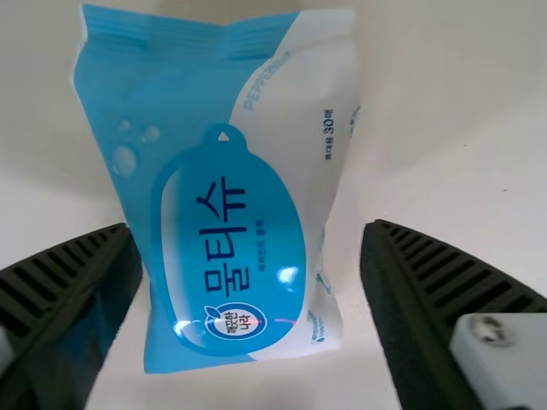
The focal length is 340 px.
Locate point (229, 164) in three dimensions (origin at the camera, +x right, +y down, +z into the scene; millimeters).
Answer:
(-12, -12, 97)

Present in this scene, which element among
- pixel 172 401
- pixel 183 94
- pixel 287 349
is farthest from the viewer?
pixel 172 401

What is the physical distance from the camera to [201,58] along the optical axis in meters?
0.099

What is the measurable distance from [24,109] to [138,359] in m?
0.134

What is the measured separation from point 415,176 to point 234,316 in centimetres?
10.4

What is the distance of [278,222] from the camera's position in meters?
0.102

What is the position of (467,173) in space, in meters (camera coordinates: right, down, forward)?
(0.093, -0.015, 0.161)

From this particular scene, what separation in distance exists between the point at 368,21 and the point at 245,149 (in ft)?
0.258

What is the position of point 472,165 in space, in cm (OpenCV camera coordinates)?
(9.4, -1.9, 16.0)

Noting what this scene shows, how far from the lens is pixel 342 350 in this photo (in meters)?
0.199

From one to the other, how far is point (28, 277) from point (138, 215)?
0.031m

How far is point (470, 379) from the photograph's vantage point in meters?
0.062

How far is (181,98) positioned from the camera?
9.3cm

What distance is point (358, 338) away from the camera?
0.644 feet

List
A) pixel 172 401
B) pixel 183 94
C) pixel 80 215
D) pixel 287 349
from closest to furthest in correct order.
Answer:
pixel 183 94 < pixel 287 349 < pixel 80 215 < pixel 172 401

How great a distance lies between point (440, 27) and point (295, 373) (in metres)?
0.191

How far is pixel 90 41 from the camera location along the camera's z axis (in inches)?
3.78

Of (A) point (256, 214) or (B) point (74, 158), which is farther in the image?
(B) point (74, 158)

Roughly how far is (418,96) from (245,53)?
0.270ft

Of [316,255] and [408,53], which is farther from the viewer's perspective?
[408,53]

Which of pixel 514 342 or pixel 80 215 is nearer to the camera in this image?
pixel 514 342

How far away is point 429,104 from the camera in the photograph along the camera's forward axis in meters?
0.146

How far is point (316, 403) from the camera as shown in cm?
21.5
